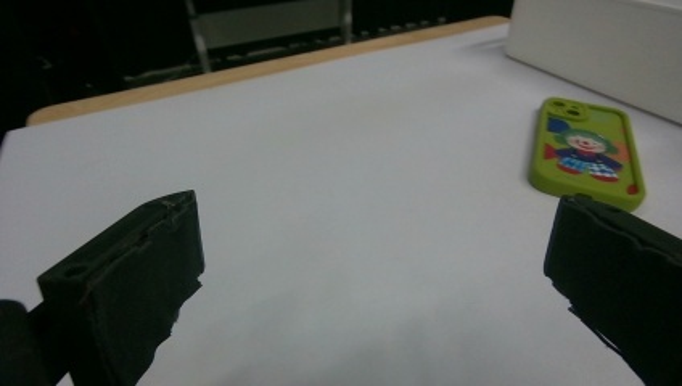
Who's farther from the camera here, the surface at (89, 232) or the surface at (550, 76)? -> The surface at (550, 76).
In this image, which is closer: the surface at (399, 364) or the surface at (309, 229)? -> The surface at (399, 364).
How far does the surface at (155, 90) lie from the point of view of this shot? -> 0.443 meters.
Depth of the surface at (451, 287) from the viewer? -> 0.203 meters.
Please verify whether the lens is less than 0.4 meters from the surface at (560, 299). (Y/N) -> Y.
